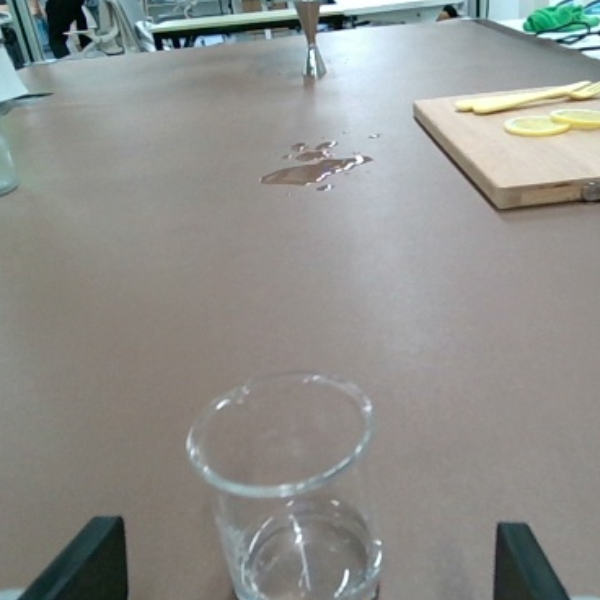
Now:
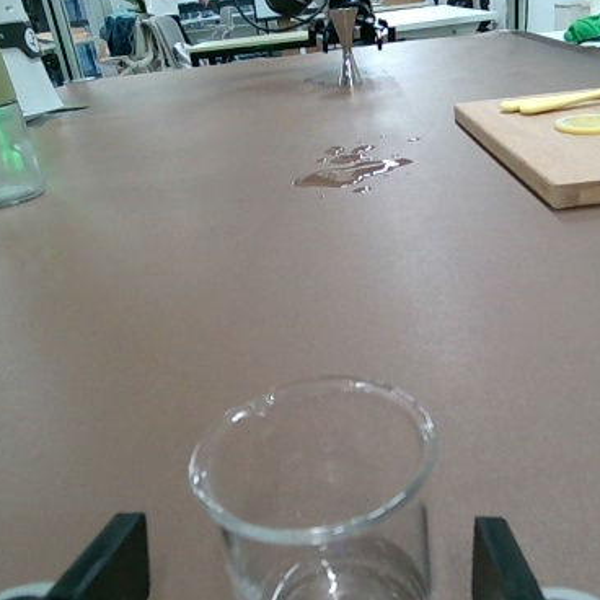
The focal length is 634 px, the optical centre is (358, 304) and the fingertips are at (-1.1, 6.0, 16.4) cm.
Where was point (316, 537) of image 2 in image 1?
[283, 491]
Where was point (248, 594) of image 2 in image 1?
[233, 537]
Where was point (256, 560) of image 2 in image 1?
[240, 510]
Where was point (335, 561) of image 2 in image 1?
[300, 517]
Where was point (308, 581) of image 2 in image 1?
[279, 532]
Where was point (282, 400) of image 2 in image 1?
[256, 390]
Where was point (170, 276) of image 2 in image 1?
[147, 273]
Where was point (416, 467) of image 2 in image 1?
[360, 441]
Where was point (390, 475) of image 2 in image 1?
[341, 447]
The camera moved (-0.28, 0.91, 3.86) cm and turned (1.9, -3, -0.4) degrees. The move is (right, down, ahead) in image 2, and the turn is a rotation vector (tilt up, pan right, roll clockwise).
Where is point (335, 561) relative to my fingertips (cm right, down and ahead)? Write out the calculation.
Same point in image 1: (300, 517)
Lens distortion: small
Corrected for the turn = (300, 517) rotated by (-1.9, 3, 0.4) degrees = (331, 540)
Parallax in y = 540 − 561 = -21 px
Pixels from centre = 540 − 304 = 236 px
Depth = (focal length × move down − pixels from centre × move ahead) / parallax = (634 × 0.91 − 236 × 3.86) / (-21) = (576.94 − 910.96) / (-21) = -334.02 / (-21) = 15.9 cm
Right of the camera = (x − centre x) × depth / focal length = (335 − 358) × 15.9 / 634 = -0.6 cm
Down from the camera = (y − centre y) × depth / focal length = (561 − 304) × 15.9 / 634 = 6.4 cm
Offset = (right, down, depth) − fingertips = (-0.6, 6.4, 15.9) − (-1.1, 6.0, 16.4) = (0.5, 0.4, -0.5) cm
If I closed now, would that point be between the fingertips? yes
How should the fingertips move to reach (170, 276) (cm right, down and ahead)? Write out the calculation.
Same point in image 1: (147, 273)
Lens distortion: small
Corrected for the turn = (147, 273) rotated by (-1.9, 3, 0.4) degrees = (184, 293)
Parallax in y = 293 − 276 = 17 px
Pixels from centre = 293 − 304 = -11 px
Depth = (focal length × move down − pixels from centre × move ahead) / parallax = (634 × 0.91 − (-11) × 3.86) / 17 = (576.94 − (-42.46)) / 17 = 619.4 / 17 = 36.4 cm
Right of the camera = (x − centre x) × depth / focal length = (170 − 358) × 36.4 / 634 = -10.8 cm
Down from the camera = (y − centre y) × depth / focal length = (276 − 304) × 36.4 / 634 = -1.6 cm
Offset = (right, down, depth) − fingertips = (-10.8, -1.6, 36.4) − (-1.1, 6.0, 16.4) = (-9.7, -7.6, 20.0) cm
If I closed now, would that point be between the fingertips? no
